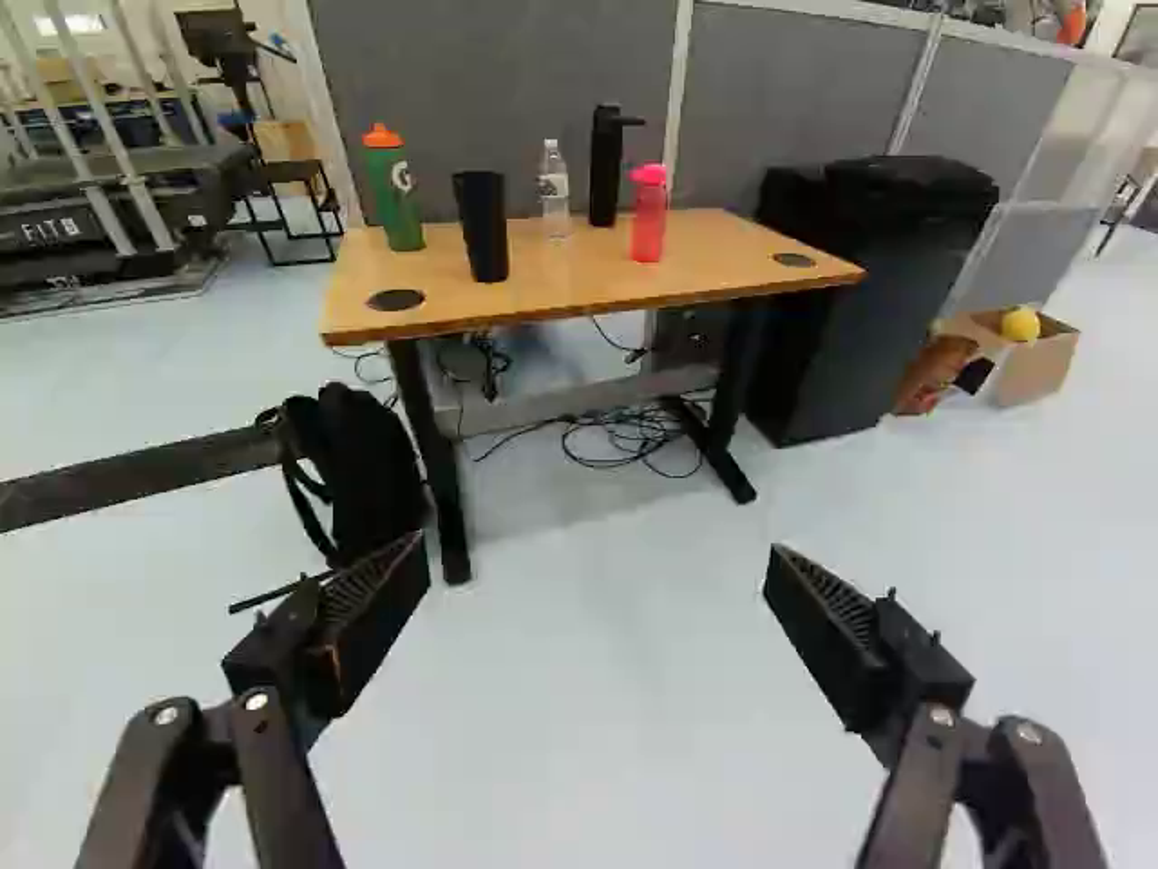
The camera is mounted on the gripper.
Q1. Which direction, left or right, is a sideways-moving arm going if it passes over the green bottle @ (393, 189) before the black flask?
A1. right

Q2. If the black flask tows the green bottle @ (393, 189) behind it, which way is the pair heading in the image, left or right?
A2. right

